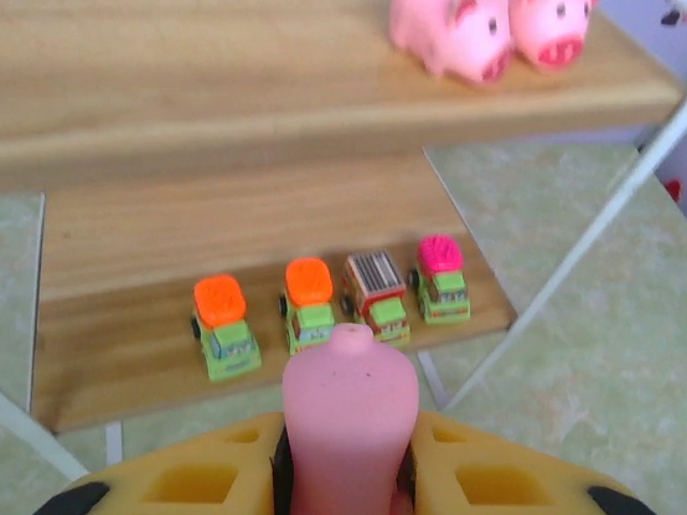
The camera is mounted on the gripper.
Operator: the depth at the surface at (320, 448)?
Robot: roughly 7.8 cm
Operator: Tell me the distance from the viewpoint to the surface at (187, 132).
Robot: roughly 13.6 cm
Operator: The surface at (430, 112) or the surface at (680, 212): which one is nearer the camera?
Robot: the surface at (430, 112)
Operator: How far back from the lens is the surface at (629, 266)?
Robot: roughly 59.1 cm
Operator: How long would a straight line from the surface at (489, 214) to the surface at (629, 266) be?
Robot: roughly 17.9 cm
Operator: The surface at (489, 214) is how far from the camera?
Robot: roughly 61.2 cm
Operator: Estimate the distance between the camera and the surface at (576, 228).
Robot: roughly 61.7 cm
